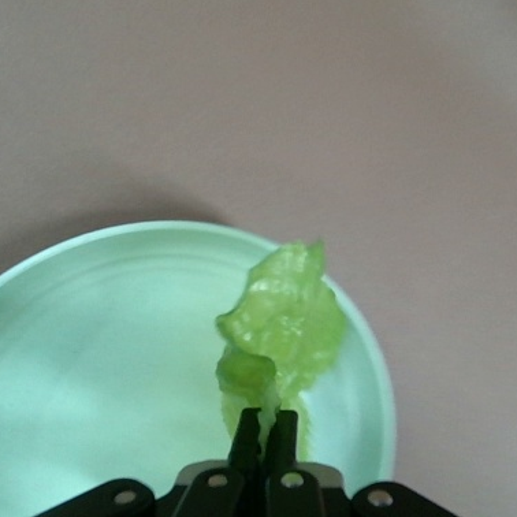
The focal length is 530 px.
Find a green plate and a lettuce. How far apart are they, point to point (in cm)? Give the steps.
Green plate: pixel (36, 379), depth ≈ 19.8 cm
Lettuce: pixel (281, 331), depth ≈ 16.0 cm
Gap across the image ≈ 9.6 cm
Depth gap = 19.8 − 16.0 = 3.8 cm
Total distance = √(gap across the image² + depth gap²) = √(9.6² + 3.8²) = 10.3 cm
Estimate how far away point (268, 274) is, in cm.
16.2
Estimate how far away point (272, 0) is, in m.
0.23
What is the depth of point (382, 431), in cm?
24.0
